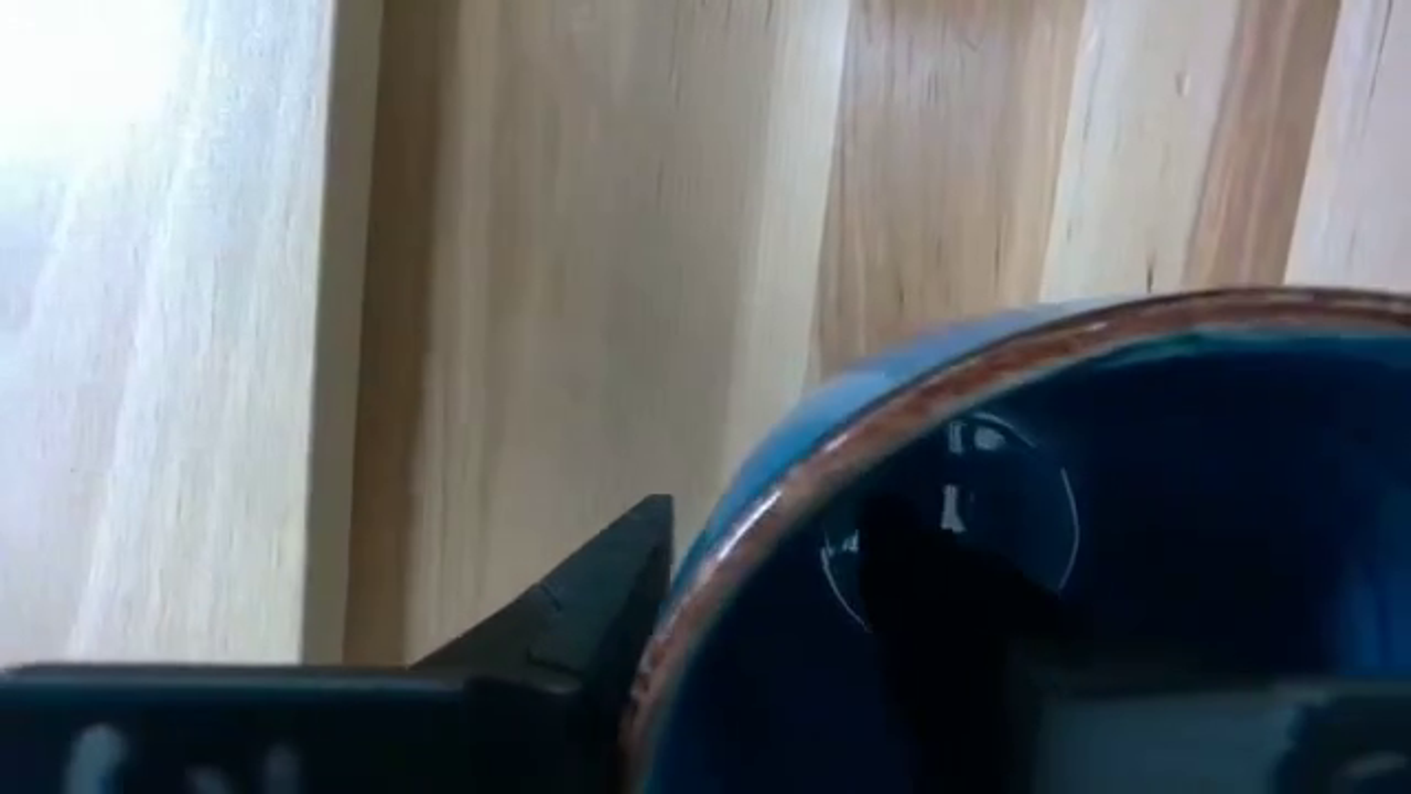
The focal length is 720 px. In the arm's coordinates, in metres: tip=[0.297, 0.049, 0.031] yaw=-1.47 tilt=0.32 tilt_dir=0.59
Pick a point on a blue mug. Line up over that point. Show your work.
Blue mug: pixel (1154, 444)
Spot straight below the gripper: (776, 528)
Error right in the picture ≈ 0.063 m
Error up in the picture ≈ 0.012 m
Picture right, in the arm's axes = (cos(yaw), sin(yaw)) = (cos(-1.47), sin(-1.47)) = (0.101, -0.995)
Picture up, in the arm's axes = (-sin(yaw), cos(yaw)) = (0.995, 0.101)
Move = error right · picture right + error up · picture up = 0.063 · (0.101, -0.995) + 0.012 · (0.995, 0.101) = (0.018, -0.061) m
Target = tip + move = (0.297, 0.049) + (0.018, -0.061) = (0.315, -0.012) m
Length of the move = √(0.018² + (-0.061)²) = 0.064 m
Lined up before the move (within 0.02 m)? 0.064 ≥ 0.02, so no
